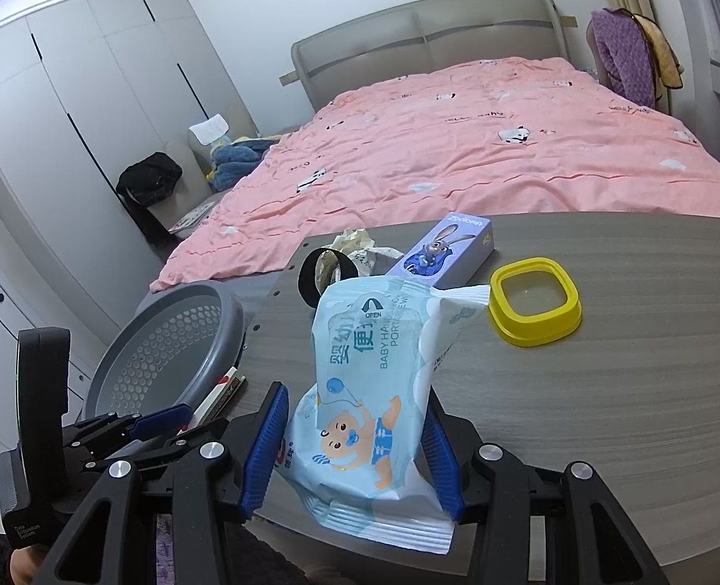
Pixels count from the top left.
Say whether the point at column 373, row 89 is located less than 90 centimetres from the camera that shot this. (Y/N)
N.

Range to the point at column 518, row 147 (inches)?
24.3 inches.

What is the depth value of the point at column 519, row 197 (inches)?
17.9 inches.

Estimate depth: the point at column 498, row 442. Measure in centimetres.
15.6 centimetres.

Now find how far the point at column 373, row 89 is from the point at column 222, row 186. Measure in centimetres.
110.6 centimetres.

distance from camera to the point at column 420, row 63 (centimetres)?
169.4 centimetres.

